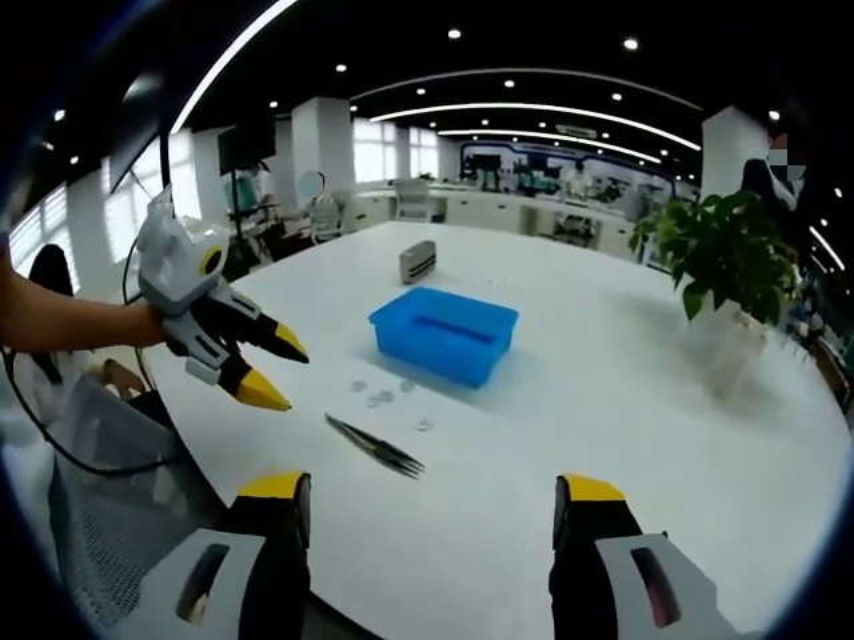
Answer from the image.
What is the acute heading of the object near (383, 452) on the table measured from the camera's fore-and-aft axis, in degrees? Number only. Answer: 56
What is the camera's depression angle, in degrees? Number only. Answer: 30
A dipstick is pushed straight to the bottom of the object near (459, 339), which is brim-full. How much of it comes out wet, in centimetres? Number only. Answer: 4.9
